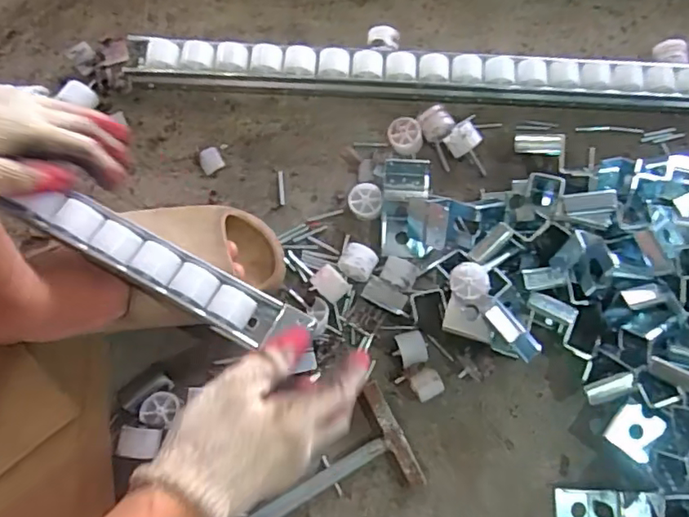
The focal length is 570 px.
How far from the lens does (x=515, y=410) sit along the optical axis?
0.556 metres

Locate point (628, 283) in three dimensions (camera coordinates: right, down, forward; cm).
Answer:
(26.9, 2.4, 51.3)

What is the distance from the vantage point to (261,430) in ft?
1.256

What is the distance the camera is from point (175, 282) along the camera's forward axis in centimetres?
48.4

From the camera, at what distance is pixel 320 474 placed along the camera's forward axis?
536 millimetres

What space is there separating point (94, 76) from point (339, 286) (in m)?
0.365

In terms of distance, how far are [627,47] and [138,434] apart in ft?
2.185

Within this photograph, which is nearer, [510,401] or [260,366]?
[260,366]

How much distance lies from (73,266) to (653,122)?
2.046ft

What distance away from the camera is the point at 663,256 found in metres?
0.505

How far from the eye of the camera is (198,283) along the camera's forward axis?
1.589ft

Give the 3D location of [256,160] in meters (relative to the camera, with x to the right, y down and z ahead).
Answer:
(-0.094, -0.107, 0.636)

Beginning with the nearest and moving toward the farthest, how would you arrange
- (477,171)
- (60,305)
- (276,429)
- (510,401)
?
1. (276,429)
2. (60,305)
3. (510,401)
4. (477,171)

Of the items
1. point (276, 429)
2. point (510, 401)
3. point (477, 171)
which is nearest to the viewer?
point (276, 429)

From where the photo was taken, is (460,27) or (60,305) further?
(460,27)

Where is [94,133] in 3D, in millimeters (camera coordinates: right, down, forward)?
(-213, -108, 515)

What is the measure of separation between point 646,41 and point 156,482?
2.204 ft

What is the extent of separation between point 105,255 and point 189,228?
0.093 metres

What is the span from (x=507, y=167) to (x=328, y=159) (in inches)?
7.76

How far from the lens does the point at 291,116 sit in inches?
25.14

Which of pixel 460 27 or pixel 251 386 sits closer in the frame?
pixel 251 386

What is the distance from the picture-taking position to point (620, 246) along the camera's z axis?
51.8cm

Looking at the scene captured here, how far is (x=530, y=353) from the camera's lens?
20.09 inches
